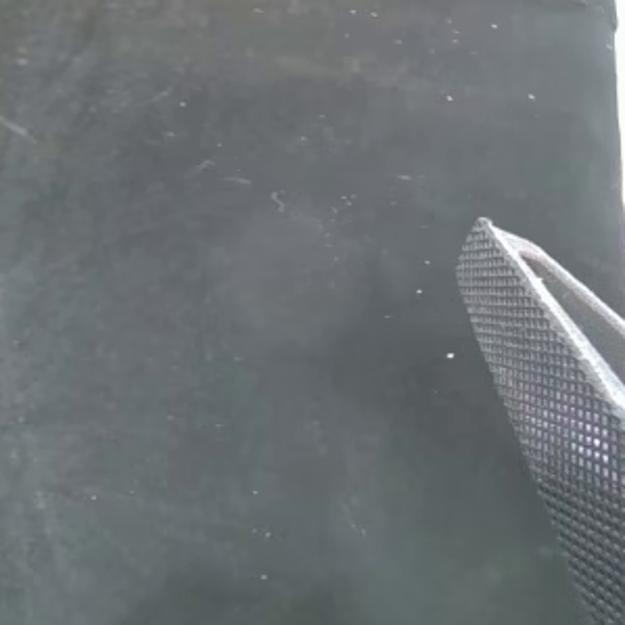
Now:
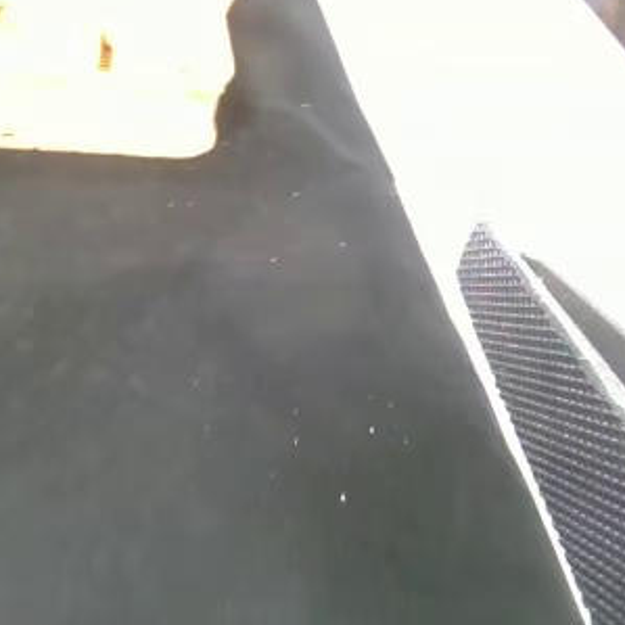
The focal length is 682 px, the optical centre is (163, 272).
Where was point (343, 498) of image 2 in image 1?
[451, 361]
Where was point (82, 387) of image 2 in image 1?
[221, 193]
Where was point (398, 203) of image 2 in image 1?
[612, 62]
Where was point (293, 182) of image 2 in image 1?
[498, 12]
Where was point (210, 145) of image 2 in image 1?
out of view
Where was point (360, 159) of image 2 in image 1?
out of view
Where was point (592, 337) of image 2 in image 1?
on the gripper
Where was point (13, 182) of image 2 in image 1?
out of view
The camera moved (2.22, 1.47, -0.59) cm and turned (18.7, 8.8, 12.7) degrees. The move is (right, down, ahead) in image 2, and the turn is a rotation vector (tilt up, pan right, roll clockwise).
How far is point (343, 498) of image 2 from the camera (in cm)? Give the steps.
In image 1: (451, 361)
Lens distortion: small
Corrected for the turn = (451, 361) rotated by (-18.7, -8.8, -12.7) degrees = (390, 533)
Parallax in x = 390 - 343 = 47 px
Pixels from centre = 390 - 163 = 227 px
Depth = (focal length × move right - pixels from centre × move ahead) / parallax = (682 × 2.22 - 227 × (-0.59)) / 47 = (1514.04 - (-133.93)) / 47 = 1647.97 / 47 = 35.1 cm
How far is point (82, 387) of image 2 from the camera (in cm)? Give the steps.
In image 1: (221, 193)
Lens distortion: small
Corrected for the turn = (221, 193) rotated by (-18.7, -8.8, -12.7) degrees = (122, 417)
Parallax in x = 122 - 82 = 40 px
Pixels from centre = 122 - 163 = -41 px
Depth = (focal length × move right - pixels from centre × move ahead) / parallax = (682 × 2.22 - (-41) × (-0.59)) / 40 = (1514.04 - 24.19) / 40 = 1489.85 / 40 = 37.2 cm
